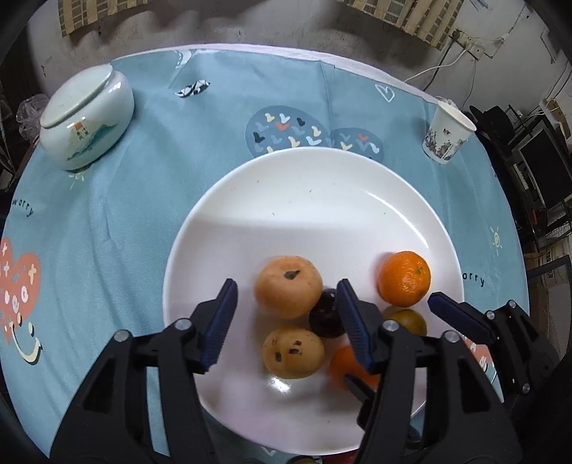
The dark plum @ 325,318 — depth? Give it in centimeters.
13.3 cm
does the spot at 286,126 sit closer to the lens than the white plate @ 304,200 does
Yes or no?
no
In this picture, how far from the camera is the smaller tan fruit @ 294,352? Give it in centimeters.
11.1 cm
